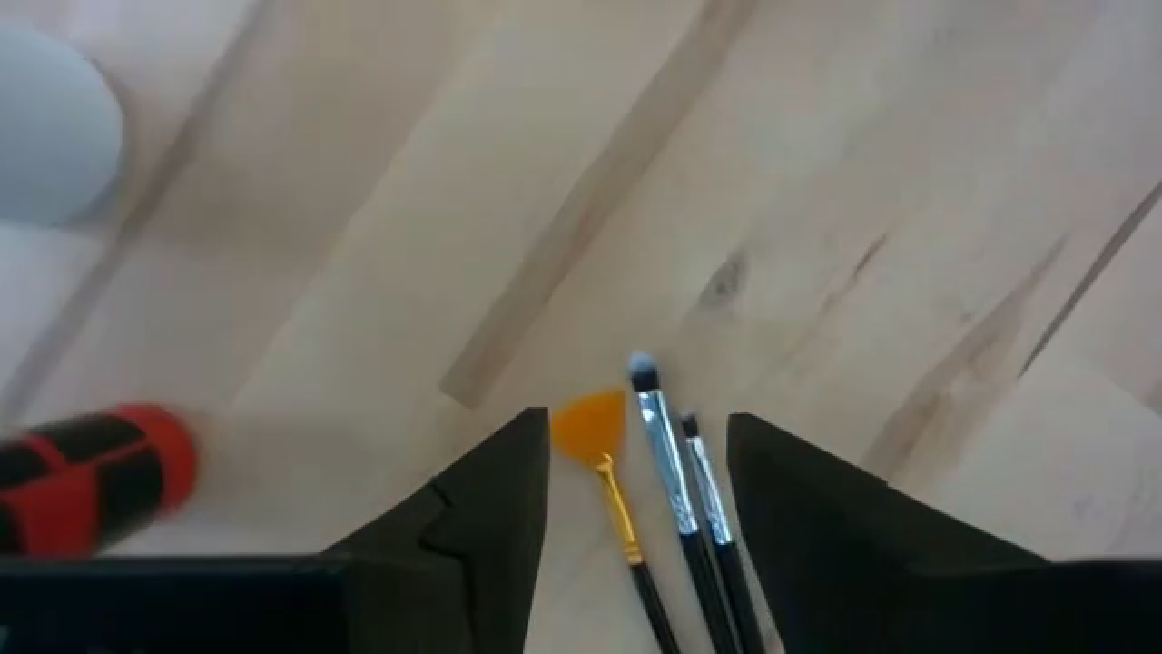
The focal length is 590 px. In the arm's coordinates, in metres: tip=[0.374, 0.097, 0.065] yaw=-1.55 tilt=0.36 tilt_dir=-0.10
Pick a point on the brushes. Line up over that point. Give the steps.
Brushes: pixel (676, 487)
Going straight down, the gripper lands at: (615, 403)
Offset right in the image: about 0.016 m
Offset up in the image: about -0.024 m
Image right, in the arm's axes = (cos(yaw), sin(yaw)) = (cos(-1.55), sin(-1.55)) = (0.021, -1.000)
Image up, in the arm's axes = (-sin(yaw), cos(yaw)) = (1.000, 0.021)
Move = offset right * image right + offset up * image up = 0.016 * (0.021, -1.000) + (-0.024) * (1.000, 0.021) = (-0.024, -0.017) m
New position = tip + move = (0.374, 0.097) + (-0.024, -0.017) = (0.350, 0.080) m
Distance to move = sqrt((-0.024)^2 + (-0.017)^2) = 0.029 m
Lined up already (within 0.02 m)? 0.029 >= 0.02, so no
